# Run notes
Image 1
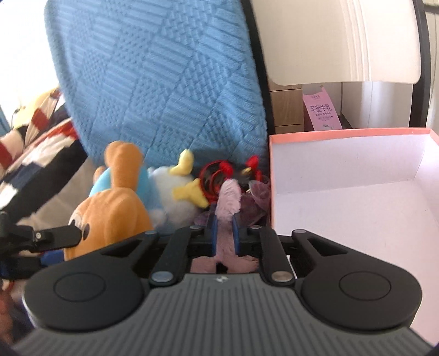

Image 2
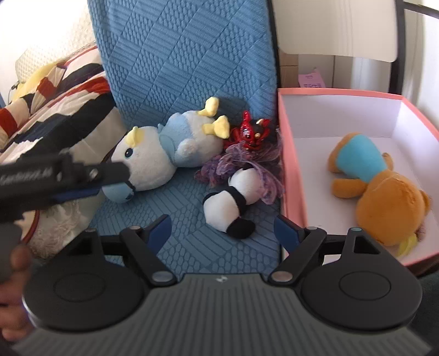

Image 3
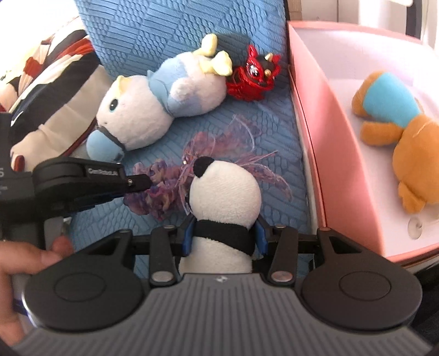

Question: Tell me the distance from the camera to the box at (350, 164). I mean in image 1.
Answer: 283mm.

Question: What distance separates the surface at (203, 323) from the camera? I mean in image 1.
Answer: 40mm.

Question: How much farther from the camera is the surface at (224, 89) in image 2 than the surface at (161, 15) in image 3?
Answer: 115mm.

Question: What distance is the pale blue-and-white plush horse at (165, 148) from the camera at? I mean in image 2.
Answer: 359mm.

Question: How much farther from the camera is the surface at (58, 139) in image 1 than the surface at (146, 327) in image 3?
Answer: 352mm.

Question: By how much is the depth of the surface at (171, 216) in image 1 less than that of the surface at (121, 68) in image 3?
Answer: 57mm.

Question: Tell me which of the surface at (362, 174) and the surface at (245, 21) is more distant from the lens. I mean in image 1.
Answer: The surface at (362, 174).

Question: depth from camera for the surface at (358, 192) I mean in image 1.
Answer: 298mm.

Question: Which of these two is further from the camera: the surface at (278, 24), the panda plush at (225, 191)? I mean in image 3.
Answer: The surface at (278, 24).

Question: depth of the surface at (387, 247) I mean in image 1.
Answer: 210mm.

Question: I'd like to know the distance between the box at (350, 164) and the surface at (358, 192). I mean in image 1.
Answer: 58mm.

